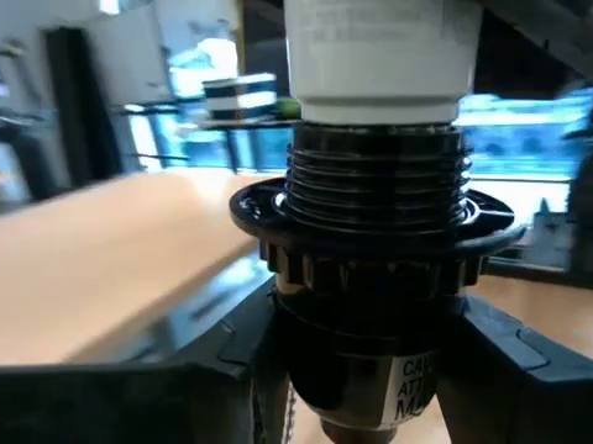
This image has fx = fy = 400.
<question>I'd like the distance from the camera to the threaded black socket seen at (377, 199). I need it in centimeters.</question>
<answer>The estimated depth of the threaded black socket seen at (377, 199) from the camera is 6.9 cm.</answer>
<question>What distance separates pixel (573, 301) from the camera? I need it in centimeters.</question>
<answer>Along the camera's viewing axis, pixel (573, 301) is 47.3 cm out.</answer>
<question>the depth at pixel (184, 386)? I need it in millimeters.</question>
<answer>Pixel (184, 386) appears at a camera distance of 37 mm.</answer>
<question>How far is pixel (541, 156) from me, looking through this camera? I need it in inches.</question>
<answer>The estimated depth of pixel (541, 156) from the camera is 112.7 in.</answer>
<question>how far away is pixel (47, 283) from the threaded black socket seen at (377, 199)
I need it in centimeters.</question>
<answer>The distance from the threaded black socket seen at (377, 199) to pixel (47, 283) is 67.8 cm.</answer>
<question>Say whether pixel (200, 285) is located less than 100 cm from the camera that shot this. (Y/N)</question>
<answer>Y</answer>
